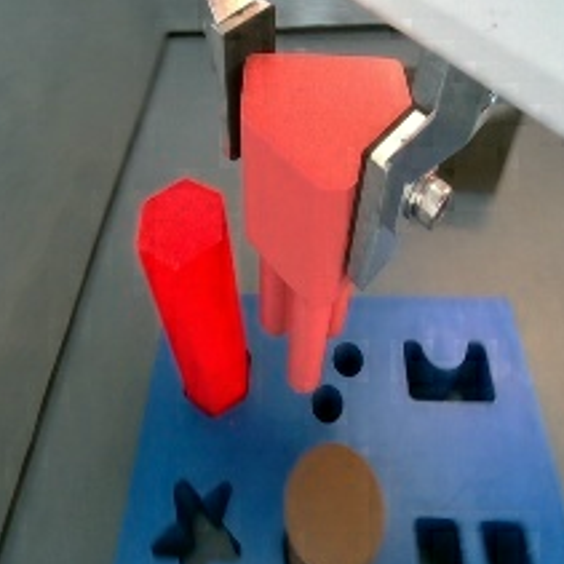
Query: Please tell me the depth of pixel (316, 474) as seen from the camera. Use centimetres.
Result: 17.8 cm
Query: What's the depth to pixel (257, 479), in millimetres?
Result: 229 mm
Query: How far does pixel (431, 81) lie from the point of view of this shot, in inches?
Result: 3.7 in
